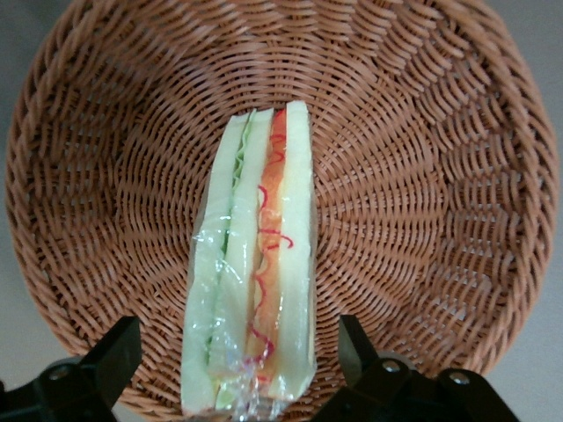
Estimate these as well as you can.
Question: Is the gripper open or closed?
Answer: It is open.

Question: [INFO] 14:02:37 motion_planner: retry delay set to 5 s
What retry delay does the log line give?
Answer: The retry delay is 5 s.

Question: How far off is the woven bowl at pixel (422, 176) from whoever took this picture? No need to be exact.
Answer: 8 inches.

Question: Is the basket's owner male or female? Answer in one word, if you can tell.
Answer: Unknown.

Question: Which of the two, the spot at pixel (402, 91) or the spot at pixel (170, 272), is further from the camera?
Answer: The spot at pixel (170, 272).

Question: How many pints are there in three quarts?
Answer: There are six pints in three quarts.

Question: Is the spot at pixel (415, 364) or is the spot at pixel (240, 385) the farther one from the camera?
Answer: The spot at pixel (415, 364).

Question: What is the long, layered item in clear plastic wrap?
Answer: A wrapped sandwich.

